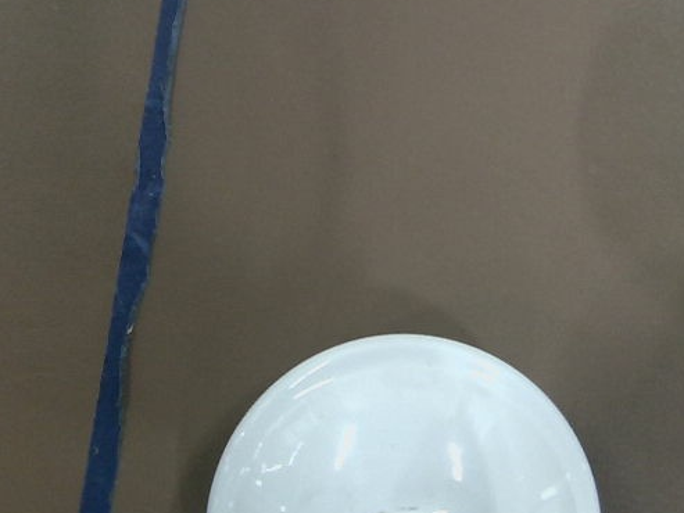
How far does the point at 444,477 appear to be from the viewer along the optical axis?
0.17 m

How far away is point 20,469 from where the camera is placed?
0.21 meters

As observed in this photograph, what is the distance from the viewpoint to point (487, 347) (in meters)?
0.20

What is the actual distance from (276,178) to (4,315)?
9.6 cm

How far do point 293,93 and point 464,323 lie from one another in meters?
0.09

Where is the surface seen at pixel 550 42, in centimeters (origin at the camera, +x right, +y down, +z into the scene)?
(6.7, -6.9, 20.4)

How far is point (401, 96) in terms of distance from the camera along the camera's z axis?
205 mm

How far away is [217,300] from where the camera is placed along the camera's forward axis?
0.21 meters

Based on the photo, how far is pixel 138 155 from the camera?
0.678 ft

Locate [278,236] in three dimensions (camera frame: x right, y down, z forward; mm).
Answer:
(-20, -6, 206)

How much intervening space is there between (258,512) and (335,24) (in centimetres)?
14.8

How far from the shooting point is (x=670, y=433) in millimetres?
204

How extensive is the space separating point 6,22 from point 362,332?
15.1 cm

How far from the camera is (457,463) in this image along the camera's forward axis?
0.17m

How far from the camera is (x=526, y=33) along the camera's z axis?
204 millimetres

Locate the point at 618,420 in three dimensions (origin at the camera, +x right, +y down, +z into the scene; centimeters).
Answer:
(8.8, 5.3, 20.4)

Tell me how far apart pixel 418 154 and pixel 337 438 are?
91 mm

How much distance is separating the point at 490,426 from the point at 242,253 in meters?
0.09
